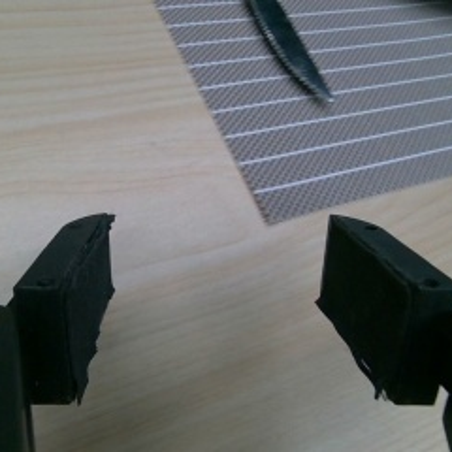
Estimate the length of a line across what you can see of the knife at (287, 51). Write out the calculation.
True size ≈ 1.4 cm
Opposite edges: (276, 58), (302, 43)
Size in pixels = sqrt((302 - 276)^2 + (58 - 43)^2) = 30 px
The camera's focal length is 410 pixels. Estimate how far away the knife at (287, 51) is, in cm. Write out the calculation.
Distance = focal length * true size / size in pixels = 410 * 1.4 / 30 = 19.1 cm
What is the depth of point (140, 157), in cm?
14.3
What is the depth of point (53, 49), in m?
0.16
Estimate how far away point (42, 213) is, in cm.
12.7
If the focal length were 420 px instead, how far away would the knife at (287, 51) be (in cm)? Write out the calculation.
Distance = focal length * true size / size in pixels = 420 * 1.4 / 30 = 19.6 cm
